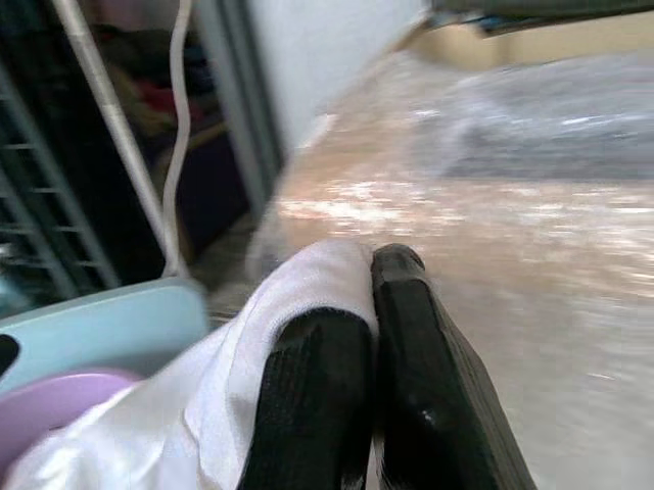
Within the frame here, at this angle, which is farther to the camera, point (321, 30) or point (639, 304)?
point (321, 30)

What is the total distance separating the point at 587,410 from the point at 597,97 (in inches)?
5.95

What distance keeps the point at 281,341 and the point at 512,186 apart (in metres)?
0.160

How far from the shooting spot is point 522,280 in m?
0.192

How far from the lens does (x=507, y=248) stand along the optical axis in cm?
19.1

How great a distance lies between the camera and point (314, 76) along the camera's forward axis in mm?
785

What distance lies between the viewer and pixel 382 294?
0.237ft

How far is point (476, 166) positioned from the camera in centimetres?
19.7

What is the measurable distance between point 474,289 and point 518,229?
0.124 feet

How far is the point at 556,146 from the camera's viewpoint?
0.187m

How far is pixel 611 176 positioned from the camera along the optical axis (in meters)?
0.172

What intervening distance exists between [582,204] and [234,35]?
0.738 m

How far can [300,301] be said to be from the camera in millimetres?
66

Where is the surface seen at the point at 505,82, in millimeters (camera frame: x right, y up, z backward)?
(98, 86, -226)

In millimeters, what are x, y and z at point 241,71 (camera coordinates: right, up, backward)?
(-163, 318, -789)

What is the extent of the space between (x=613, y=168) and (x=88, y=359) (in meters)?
0.595

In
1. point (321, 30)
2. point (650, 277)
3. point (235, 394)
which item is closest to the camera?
point (235, 394)

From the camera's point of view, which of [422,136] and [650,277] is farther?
[422,136]

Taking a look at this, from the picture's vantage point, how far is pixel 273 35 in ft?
2.531

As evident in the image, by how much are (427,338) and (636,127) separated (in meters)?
0.179

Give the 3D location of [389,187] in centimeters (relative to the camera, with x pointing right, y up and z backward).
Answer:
(3.3, 2.7, -21.7)

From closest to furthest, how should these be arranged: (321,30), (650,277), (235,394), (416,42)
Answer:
(235,394)
(650,277)
(416,42)
(321,30)

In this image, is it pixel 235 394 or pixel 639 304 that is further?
pixel 639 304
